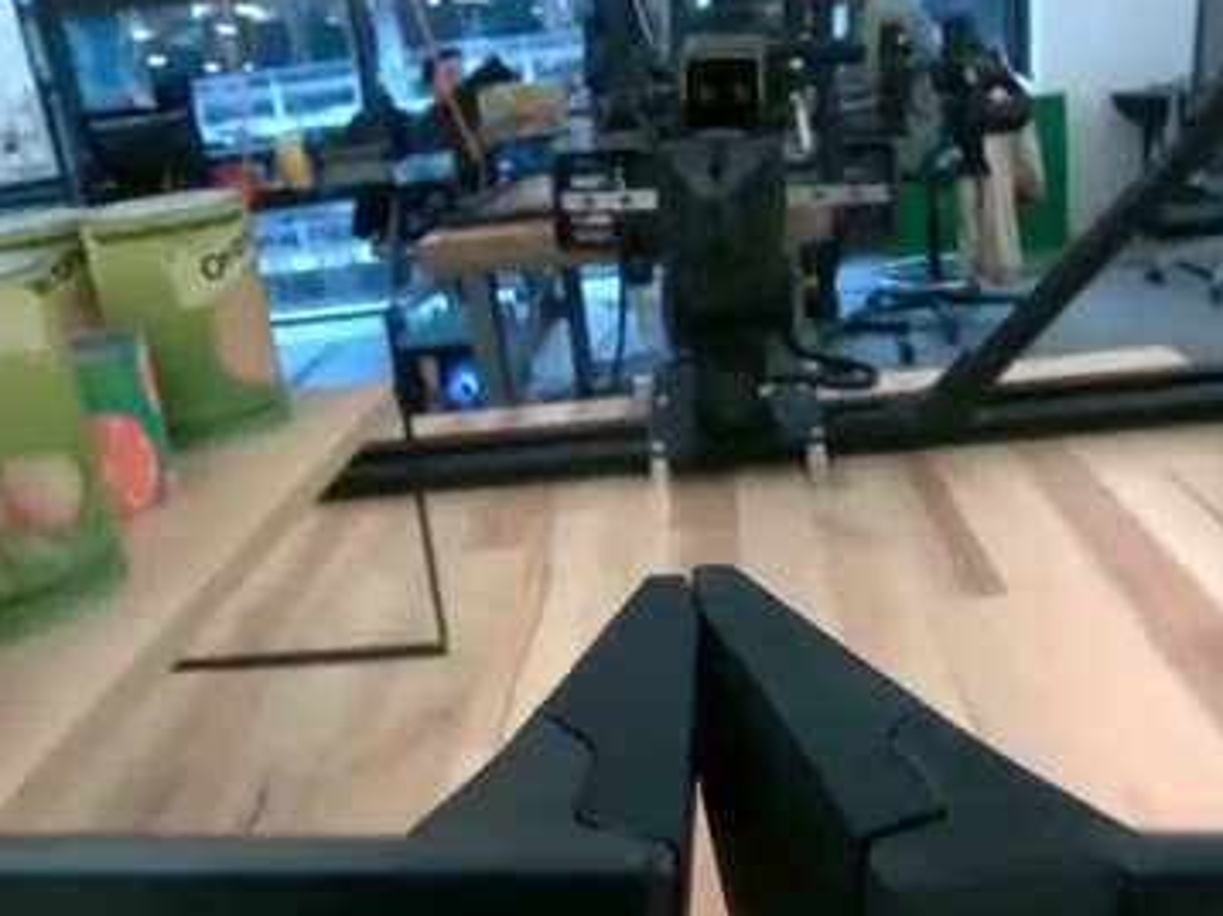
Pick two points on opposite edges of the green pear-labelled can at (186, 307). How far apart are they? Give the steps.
Actual size: about 9.5 cm
Edges: (158, 201), (220, 431)
Size in the image = sqrt((220 - 158)^2 + (431 - 201)^2) = 238 px
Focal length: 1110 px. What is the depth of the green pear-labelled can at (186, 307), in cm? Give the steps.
Depth = focal length * actual size / size in the image = 1110 * 9.5 / 238 = 44.3 cm
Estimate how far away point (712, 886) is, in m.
0.391
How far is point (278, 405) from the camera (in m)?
0.478
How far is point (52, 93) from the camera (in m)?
4.161
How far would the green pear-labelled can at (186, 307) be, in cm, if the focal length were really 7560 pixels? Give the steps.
Depth = focal length * actual size / size in the image = 7560 * 9.5 / 238 = 301.8 cm
